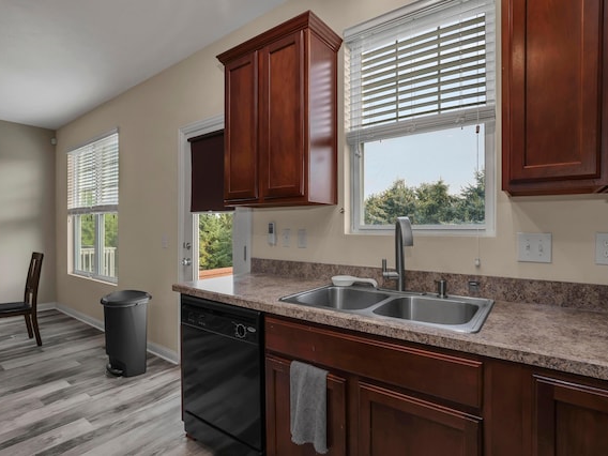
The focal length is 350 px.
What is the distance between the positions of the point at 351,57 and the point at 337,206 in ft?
3.08

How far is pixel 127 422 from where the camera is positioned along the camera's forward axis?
2314 mm

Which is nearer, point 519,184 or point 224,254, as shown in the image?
point 519,184

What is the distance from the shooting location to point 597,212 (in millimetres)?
1444

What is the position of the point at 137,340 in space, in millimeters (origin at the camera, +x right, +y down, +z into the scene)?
(-1432, 970, 3004)

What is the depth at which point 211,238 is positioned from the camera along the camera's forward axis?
10.8 feet

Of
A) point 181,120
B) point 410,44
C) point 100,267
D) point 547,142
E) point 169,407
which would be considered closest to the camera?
point 547,142

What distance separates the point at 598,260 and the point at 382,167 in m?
1.12

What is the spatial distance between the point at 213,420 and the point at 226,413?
136mm

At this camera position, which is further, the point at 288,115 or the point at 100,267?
the point at 100,267

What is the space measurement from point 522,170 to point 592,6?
1.84 ft

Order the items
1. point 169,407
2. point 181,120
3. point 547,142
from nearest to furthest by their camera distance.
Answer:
point 547,142
point 169,407
point 181,120

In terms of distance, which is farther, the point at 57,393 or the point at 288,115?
the point at 57,393

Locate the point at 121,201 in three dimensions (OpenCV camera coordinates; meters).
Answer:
(-2.11, -0.30, 4.03)

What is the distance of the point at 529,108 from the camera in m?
1.32

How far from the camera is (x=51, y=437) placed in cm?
214

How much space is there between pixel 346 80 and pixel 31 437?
2938mm

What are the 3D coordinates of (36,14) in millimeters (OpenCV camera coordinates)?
(-1916, -1532, 2494)

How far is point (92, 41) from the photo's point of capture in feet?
9.33

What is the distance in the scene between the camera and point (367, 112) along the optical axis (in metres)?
2.15

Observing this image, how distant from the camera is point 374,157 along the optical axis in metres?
2.17

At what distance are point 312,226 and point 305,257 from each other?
21 centimetres

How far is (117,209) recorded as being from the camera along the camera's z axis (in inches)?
164
